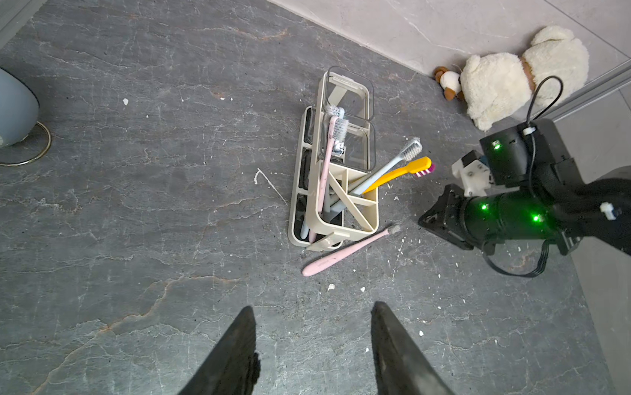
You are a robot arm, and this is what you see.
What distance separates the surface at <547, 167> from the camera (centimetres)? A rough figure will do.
27 centimetres.
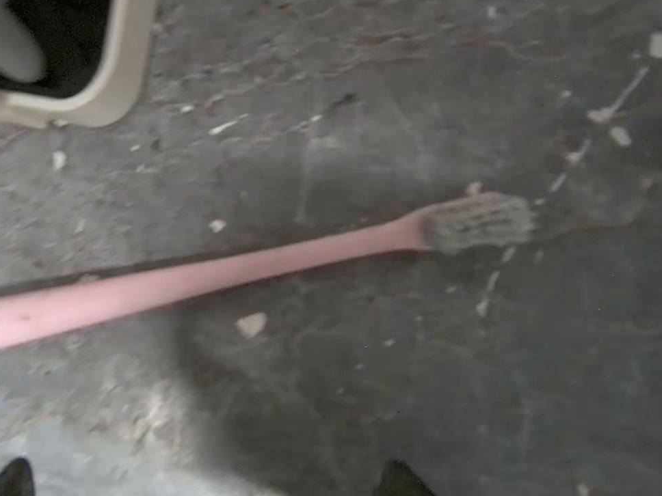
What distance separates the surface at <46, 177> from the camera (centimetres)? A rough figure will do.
13 centimetres.
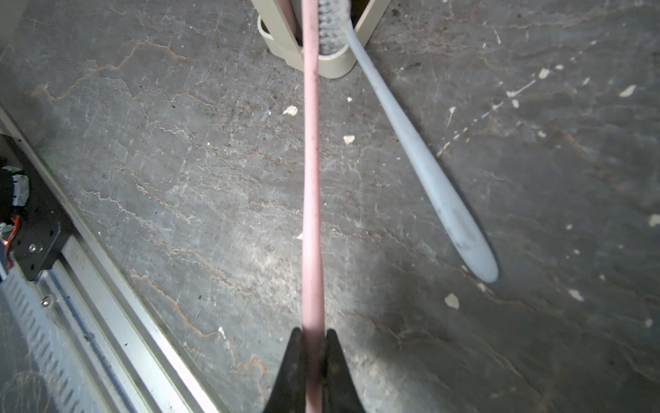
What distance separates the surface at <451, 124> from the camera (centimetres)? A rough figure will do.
14 centimetres.
